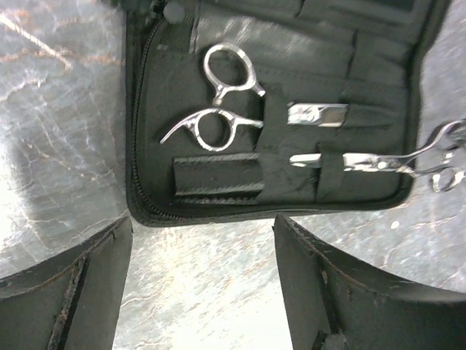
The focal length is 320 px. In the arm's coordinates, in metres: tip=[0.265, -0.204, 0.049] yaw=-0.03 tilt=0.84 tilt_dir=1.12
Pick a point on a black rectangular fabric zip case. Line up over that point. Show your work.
Black rectangular fabric zip case: at (335, 52)
Where the gripper would land: (182, 213)
Gap right in the image ≈ 0.113 m
Gap up in the image ≈ 0.098 m
Image right, in the arm's axes = (cos(yaw), sin(yaw)) = (cos(-0.03), sin(-0.03)) = (1.000, -0.030)
Image up, in the arm's axes = (-sin(yaw), cos(yaw)) = (0.030, 1.000)
Move = gap right × image right + gap up × image up = 0.113 × (1.000, -0.030) + 0.098 × (0.030, 1.000) = (0.116, 0.095) m
Target = tip + move = (0.265, -0.204) + (0.116, 0.095) = (0.381, -0.109) m
Length of the move = √(0.116² + 0.095²) = 0.150 m
Lined up to begin with (within 0.02 m)? 0.150 ≥ 0.02, so no
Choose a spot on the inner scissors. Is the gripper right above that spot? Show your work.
Inner scissors: at (190, 122)
Where the gripper would land: (182, 213)
Gap right in the image ≈ 0.007 m
Gap up in the image ≈ 0.049 m
Image right, in the arm's axes = (cos(yaw), sin(yaw)) = (cos(-0.03), sin(-0.03)) = (1.000, -0.030)
Image up, in the arm's axes = (-sin(yaw), cos(yaw)) = (0.030, 1.000)
Move = gap right × image right + gap up × image up = 0.007 × (1.000, -0.030) + 0.049 × (0.030, 1.000) = (0.008, 0.049) m
Target = tip + move = (0.265, -0.204) + (0.008, 0.049) = (0.273, -0.155) m
Length of the move = √(0.008² + 0.049²) = 0.050 m
Lined up (within 0.02 m)? 0.050 ≥ 0.02, so no
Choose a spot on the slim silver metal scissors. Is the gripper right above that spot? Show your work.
Slim silver metal scissors: at (355, 161)
Where the gripper would land: (182, 213)
Gap right in the image ≈ 0.125 m
Gap up in the image ≈ 0.026 m
Image right, in the arm's axes = (cos(yaw), sin(yaw)) = (cos(-0.03), sin(-0.03)) = (1.000, -0.030)
Image up, in the arm's axes = (-sin(yaw), cos(yaw)) = (0.030, 1.000)
Move = gap right × image right + gap up × image up = 0.125 × (1.000, -0.030) + 0.026 × (0.030, 1.000) = (0.126, 0.022) m
Target = tip + move = (0.265, -0.204) + (0.126, 0.022) = (0.391, -0.182) m
Length of the move = √(0.126² + 0.022²) = 0.128 m
Lined up (within 0.02 m)? 0.128 ≥ 0.02, so no
